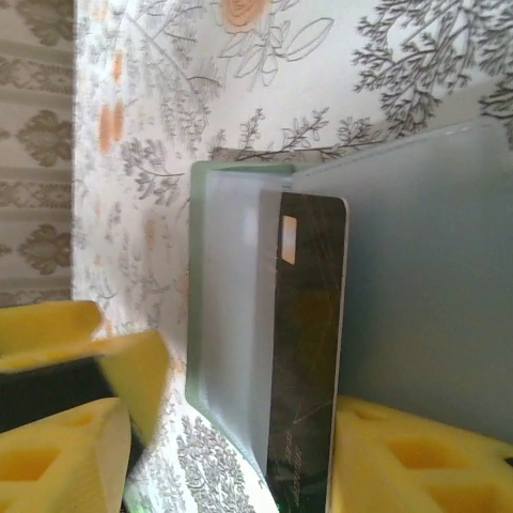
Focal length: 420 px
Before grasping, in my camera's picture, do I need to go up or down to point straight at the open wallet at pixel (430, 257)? Up
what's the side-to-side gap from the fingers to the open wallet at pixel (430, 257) 40 mm right
